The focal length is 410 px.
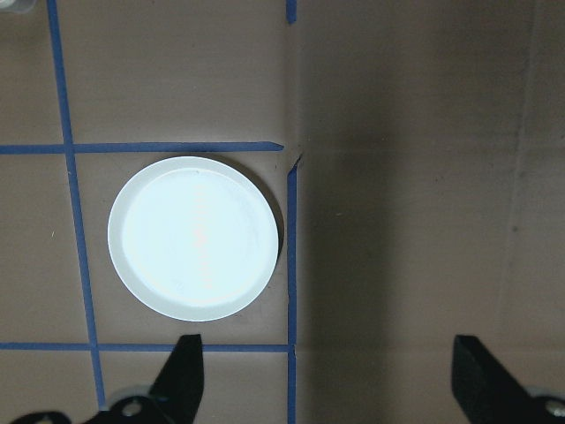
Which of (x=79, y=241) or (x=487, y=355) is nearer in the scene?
(x=487, y=355)

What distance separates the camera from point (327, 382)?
0.490 m

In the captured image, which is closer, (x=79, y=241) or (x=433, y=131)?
(x=433, y=131)

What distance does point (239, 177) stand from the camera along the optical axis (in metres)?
0.426

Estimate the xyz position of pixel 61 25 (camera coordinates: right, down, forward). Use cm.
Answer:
(-22.5, -18.8, 40.8)

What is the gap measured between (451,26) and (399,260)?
243 mm

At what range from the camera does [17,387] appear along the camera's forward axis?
0.506 m

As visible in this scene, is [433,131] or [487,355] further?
[433,131]

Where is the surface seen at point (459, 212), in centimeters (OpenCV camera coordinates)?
(18.5, 0.0, 43.7)

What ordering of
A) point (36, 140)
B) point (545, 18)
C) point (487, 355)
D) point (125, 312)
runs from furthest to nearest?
1. point (125, 312)
2. point (36, 140)
3. point (545, 18)
4. point (487, 355)

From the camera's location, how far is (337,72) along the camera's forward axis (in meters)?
0.409

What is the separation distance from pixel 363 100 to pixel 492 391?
0.346m

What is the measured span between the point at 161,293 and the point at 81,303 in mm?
99

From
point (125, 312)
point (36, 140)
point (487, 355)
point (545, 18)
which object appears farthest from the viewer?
point (125, 312)

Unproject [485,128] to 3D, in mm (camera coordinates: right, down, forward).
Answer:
(204, -85, 416)

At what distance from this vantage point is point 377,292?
461 mm

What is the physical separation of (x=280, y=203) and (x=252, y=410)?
0.861ft

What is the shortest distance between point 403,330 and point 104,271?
34.9 cm

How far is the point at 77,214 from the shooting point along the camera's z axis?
452mm

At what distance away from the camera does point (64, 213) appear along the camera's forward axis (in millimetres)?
452

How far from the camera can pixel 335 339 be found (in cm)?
47.6

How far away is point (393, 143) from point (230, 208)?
0.604 feet

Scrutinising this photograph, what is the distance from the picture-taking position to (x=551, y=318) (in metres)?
0.461
